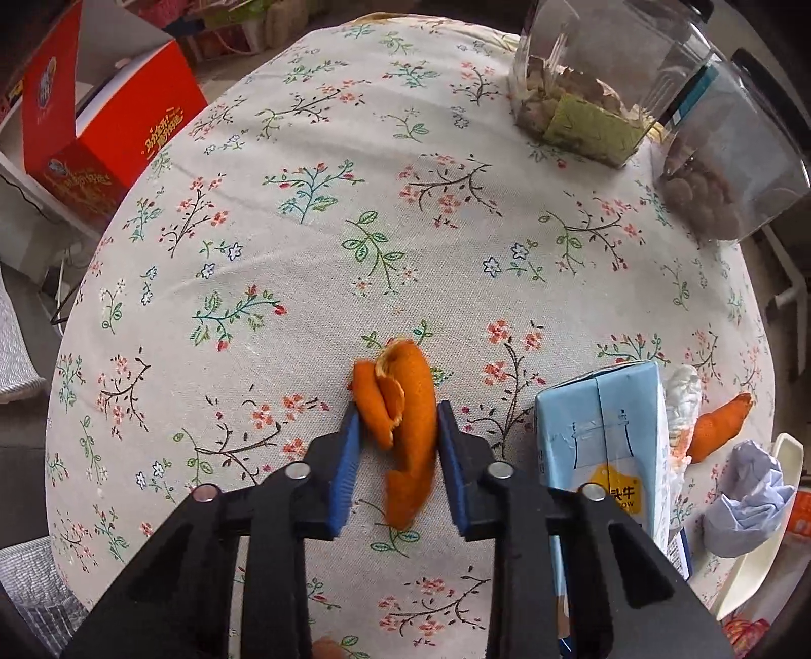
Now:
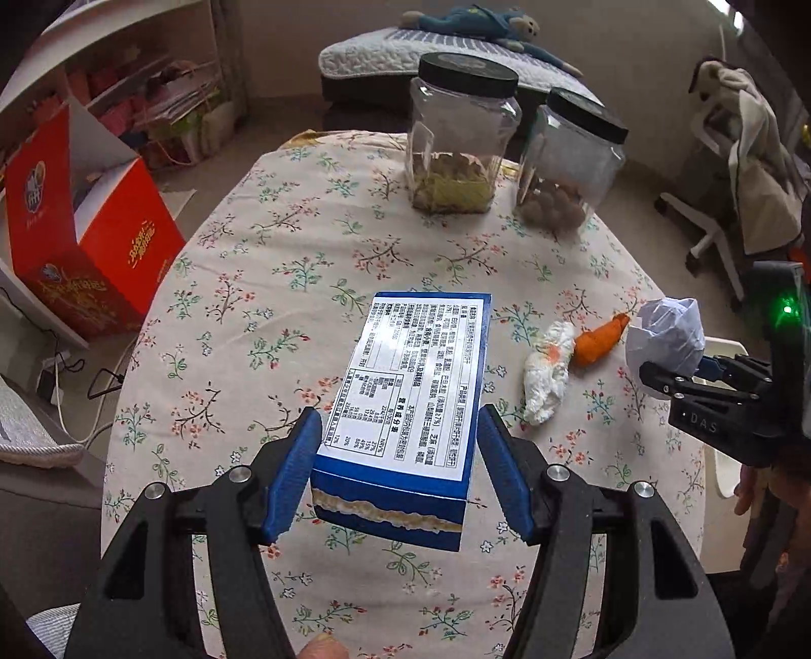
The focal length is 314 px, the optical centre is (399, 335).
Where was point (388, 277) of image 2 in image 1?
[454, 225]
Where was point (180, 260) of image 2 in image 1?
[160, 155]
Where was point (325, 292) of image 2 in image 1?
[334, 230]
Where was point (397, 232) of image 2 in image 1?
[485, 155]
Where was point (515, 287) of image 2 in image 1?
[644, 304]
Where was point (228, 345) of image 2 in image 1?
[171, 294]
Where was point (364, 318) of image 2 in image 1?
[390, 295]
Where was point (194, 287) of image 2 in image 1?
[159, 195]
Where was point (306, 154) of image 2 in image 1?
[368, 32]
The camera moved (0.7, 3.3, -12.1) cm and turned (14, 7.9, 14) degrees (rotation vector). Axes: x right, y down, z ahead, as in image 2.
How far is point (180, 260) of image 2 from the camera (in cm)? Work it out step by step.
Same point in image 1: (160, 155)
Lens distortion: too large to triangulate
Estimated depth ≈ 27.8 cm
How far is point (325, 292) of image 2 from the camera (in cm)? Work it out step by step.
Same point in image 1: (334, 230)
Lens distortion: small
With the camera's turn undone = (334, 230) rotated by (-14, -7.9, -14) degrees = (277, 331)
Shift in x = 277 - 325 = -48 px
Pixels from centre = 277 - 399 = -122 px
Depth = (focal length * move right - pixels from centre * move ahead) / shift = (314 * 0.7 - (-122) * (-12.1)) / (-48) = (219.8 - 1476.2) / (-48) = -1256.4 / (-48) = 26.2 cm
